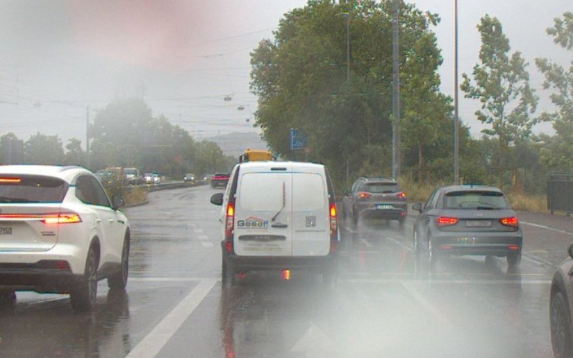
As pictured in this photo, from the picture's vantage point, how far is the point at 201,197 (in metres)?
16.0

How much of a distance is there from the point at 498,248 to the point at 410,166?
5158cm

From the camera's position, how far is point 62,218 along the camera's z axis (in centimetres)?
1265

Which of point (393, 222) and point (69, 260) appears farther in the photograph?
point (393, 222)

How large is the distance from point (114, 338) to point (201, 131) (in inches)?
124

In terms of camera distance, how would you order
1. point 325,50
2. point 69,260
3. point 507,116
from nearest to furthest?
point 69,260 < point 507,116 < point 325,50

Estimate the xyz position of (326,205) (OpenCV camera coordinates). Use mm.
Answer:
(582, 369, 16122)

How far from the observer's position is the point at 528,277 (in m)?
19.5

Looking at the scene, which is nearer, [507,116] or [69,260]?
[69,260]

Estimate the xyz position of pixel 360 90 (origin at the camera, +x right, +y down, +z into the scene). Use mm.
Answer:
(5029, -5764, 76113)

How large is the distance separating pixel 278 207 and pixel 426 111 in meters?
45.6

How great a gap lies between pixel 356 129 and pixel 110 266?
2502 inches

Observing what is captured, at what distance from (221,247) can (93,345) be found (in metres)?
3.62

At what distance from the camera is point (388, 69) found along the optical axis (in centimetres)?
7958

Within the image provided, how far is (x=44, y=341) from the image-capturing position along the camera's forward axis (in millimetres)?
12493

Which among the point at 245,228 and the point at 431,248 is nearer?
the point at 245,228

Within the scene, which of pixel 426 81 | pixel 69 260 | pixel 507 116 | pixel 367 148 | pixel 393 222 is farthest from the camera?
pixel 367 148

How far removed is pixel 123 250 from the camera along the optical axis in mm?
15475

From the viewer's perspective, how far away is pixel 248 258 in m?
15.9

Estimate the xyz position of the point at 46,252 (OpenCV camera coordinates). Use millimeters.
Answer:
(-2655, 780, 12567)

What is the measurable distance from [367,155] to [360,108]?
310 centimetres

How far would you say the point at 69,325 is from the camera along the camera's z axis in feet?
41.3

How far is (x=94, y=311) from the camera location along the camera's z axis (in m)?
13.0
